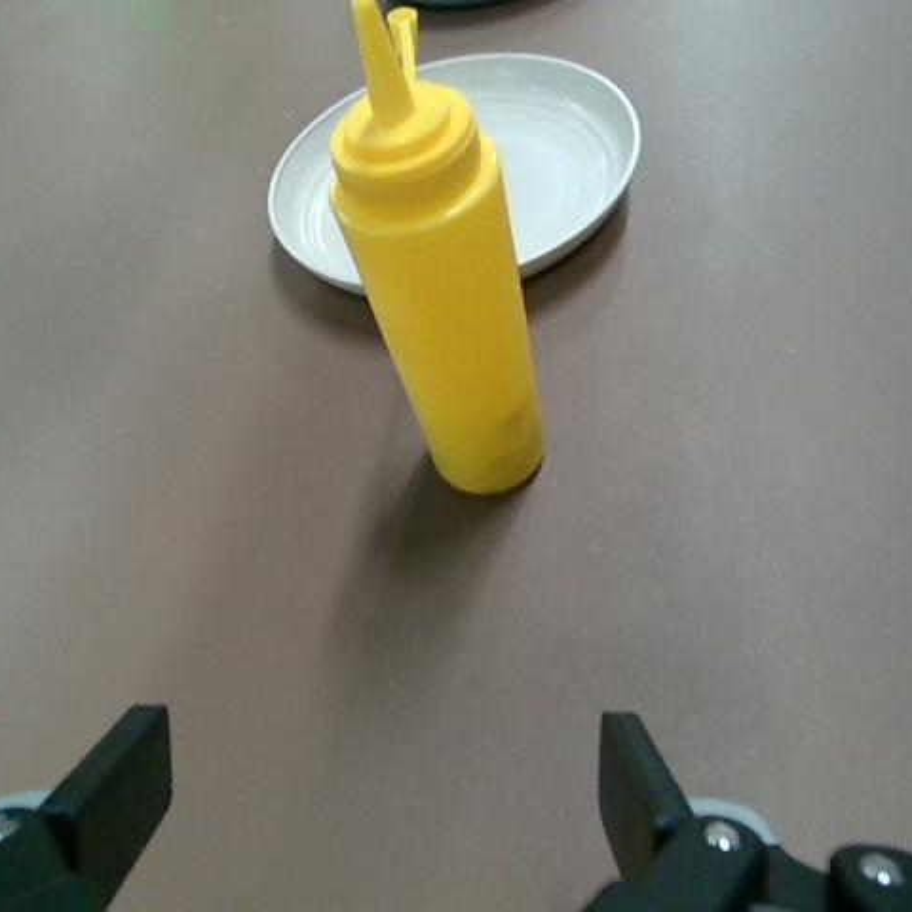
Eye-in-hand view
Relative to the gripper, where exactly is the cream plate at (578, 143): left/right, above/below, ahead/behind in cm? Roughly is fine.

Approximately 9 centimeters right, 20 centimeters up and 25 centimeters forward.

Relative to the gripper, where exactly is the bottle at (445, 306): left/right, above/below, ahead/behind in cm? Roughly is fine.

Approximately 1 centimeter right, 10 centimeters up and 6 centimeters forward.

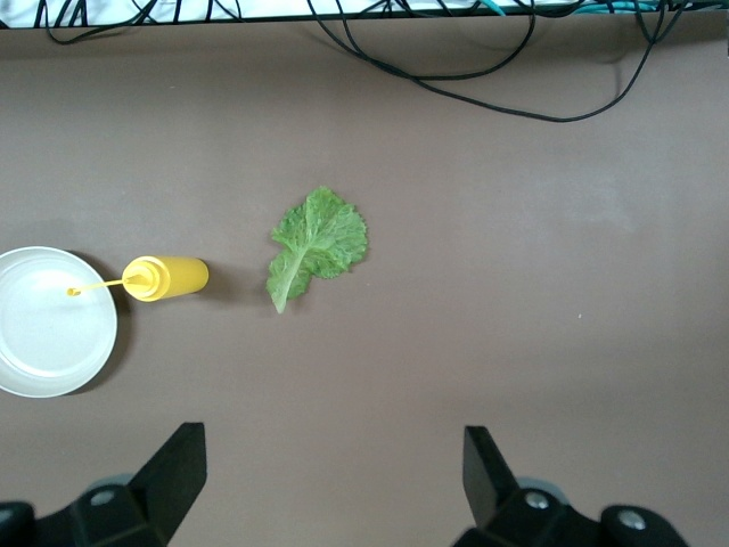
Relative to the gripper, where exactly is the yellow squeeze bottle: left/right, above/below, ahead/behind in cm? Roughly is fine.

Approximately 20 centimeters left, 2 centimeters up and 31 centimeters forward.

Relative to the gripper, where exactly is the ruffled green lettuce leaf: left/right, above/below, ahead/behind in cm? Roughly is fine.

Approximately 5 centimeters left, 5 centimeters up and 43 centimeters forward.

